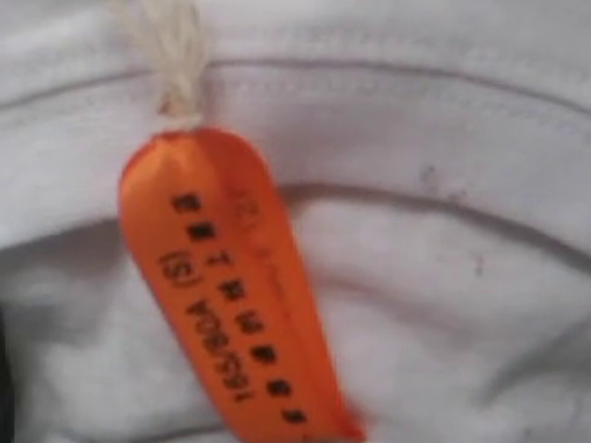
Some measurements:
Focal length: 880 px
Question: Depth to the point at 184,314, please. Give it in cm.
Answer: Its depth is about 11.0 centimetres.

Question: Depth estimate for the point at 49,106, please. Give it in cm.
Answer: Maybe 11.7 centimetres.

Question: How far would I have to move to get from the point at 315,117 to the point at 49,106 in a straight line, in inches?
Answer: About 1.4 inches apart.

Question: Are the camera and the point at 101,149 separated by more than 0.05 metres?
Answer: Yes.

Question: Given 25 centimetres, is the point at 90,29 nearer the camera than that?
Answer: Yes.

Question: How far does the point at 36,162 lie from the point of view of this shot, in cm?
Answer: Close to 12.0 centimetres.

